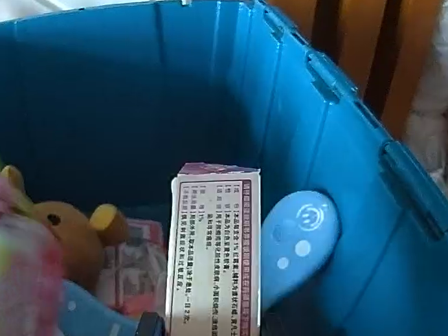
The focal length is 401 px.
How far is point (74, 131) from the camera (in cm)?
47.8
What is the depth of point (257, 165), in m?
0.407
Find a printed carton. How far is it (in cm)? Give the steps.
Pixel: (212, 329)
Edges: (166, 324), (259, 329)
Span in pixels = sqrt((259 - 166)^2 + (329 - 324)^2) = 93 px
Physical span ≈ 2.7 cm
Distance = focal length * physical span / span in pixels = 401 * 2.7 / 93 = 11.6 cm
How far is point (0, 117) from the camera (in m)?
0.441
